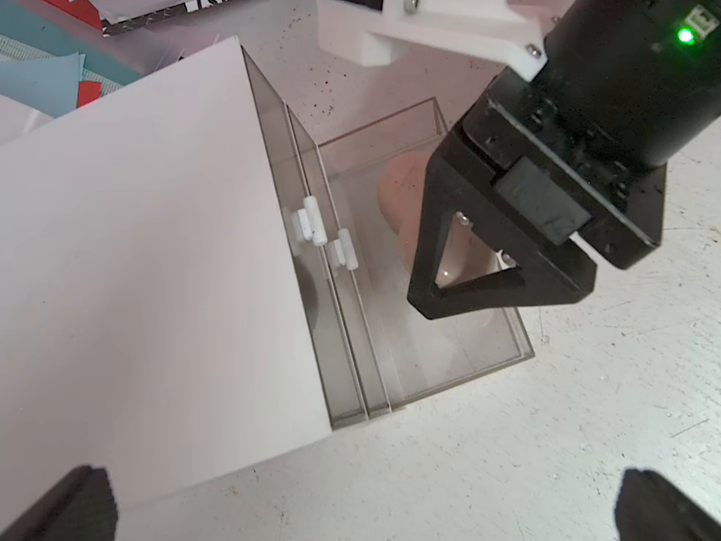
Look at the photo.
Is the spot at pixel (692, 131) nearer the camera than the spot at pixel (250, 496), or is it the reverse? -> The spot at pixel (692, 131)
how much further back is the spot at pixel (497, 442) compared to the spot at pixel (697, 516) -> 199 mm
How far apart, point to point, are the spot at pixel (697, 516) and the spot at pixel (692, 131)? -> 108 mm
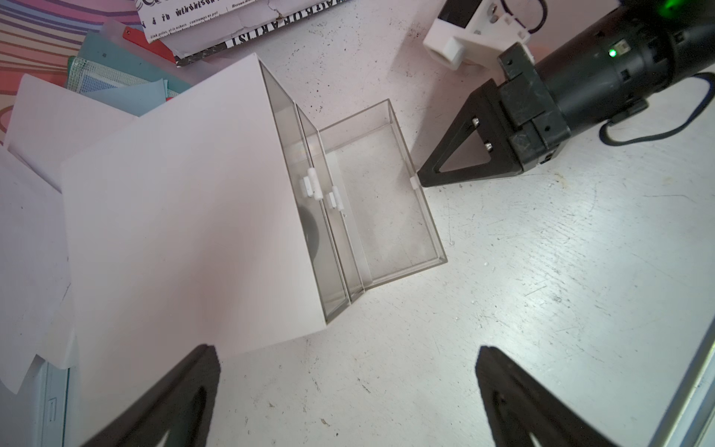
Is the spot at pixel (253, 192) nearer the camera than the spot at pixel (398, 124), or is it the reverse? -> The spot at pixel (253, 192)
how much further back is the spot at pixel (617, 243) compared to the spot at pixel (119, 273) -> 61 mm
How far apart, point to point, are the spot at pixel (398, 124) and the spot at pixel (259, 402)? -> 326 mm
